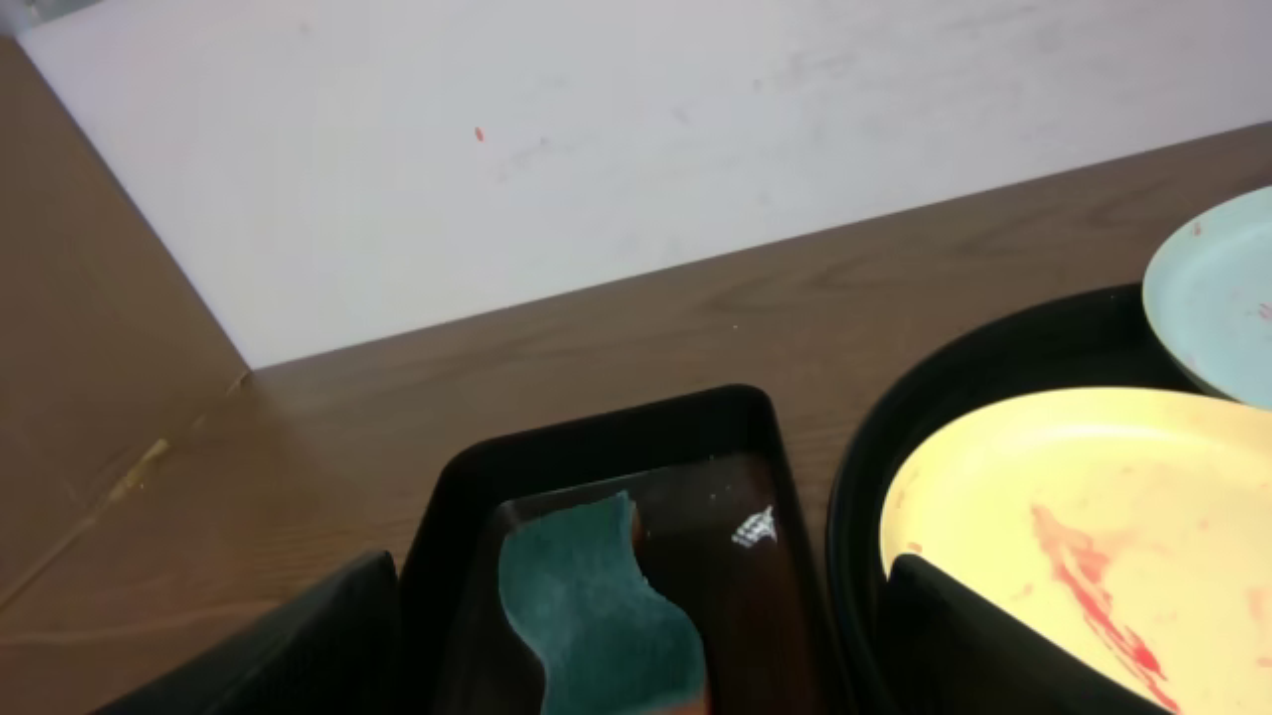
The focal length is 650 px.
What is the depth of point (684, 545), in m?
0.320
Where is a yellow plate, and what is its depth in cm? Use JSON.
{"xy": [1080, 497], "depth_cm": 27.5}
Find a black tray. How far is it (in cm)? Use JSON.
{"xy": [1070, 344], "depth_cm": 35.4}
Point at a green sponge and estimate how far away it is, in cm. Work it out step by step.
Pixel: (611, 638)
Opposite edges: (526, 643), (659, 595)
Size in pixels = sqrt((659 - 526)^2 + (643 - 595)^2) = 141 px
Real size ≈ 6.0 cm
Distance from the camera = focal length * real size / size in pixels = 650 * 6.0 / 141 = 27.7 cm
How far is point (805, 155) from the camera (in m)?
0.543
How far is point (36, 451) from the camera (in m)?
0.479
